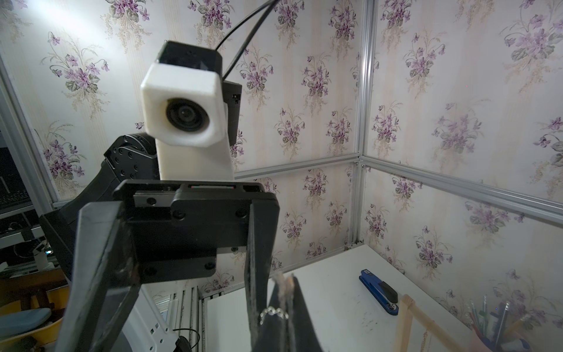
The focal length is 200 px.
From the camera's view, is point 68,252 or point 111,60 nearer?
point 68,252

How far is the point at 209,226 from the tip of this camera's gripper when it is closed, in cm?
7.6

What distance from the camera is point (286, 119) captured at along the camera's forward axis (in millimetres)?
723

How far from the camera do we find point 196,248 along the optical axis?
153mm

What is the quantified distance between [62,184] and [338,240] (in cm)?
100.0

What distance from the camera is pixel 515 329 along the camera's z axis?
0.449 meters

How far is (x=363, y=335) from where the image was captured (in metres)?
0.557

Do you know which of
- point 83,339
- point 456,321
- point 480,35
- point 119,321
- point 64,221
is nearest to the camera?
point 83,339

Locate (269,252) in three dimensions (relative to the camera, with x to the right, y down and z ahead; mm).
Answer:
(-8, 43, 117)

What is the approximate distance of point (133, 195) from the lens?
13.2cm

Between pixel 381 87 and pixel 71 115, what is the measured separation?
3.123ft

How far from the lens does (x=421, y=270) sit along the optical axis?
695mm

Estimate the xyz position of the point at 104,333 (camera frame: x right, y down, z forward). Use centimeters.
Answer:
(-8.4, 6.9, 9.2)

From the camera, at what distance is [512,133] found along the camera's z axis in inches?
18.00

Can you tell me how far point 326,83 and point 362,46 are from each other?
19.4cm

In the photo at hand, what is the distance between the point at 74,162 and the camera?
522mm

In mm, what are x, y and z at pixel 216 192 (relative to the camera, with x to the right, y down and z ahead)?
(-48, 12, 142)

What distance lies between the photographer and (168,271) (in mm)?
146

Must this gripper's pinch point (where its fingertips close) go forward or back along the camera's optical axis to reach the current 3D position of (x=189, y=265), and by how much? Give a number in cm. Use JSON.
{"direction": "forward", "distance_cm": 5.4}

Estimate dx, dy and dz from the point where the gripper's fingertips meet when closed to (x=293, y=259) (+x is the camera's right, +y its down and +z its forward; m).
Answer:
(0.044, 0.303, 0.791)

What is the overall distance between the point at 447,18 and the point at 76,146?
1044 mm

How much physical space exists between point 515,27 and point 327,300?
2.683 ft

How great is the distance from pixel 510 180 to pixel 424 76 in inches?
13.52

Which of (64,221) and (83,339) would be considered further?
(64,221)

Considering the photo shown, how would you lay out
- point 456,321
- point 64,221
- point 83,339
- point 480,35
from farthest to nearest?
point 456,321 → point 480,35 → point 64,221 → point 83,339

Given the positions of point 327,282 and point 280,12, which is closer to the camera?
point 280,12

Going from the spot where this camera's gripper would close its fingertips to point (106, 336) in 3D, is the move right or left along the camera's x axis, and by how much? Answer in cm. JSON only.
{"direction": "left", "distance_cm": 8.4}
